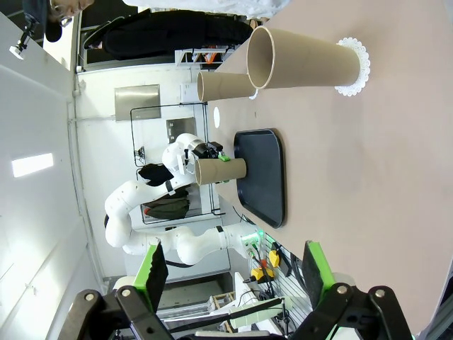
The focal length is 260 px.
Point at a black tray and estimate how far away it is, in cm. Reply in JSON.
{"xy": [262, 194], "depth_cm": 75.4}
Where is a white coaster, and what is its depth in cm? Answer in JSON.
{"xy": [351, 42], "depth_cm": 33.3}
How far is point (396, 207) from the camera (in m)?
0.31
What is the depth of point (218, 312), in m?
1.19
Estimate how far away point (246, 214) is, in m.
0.92
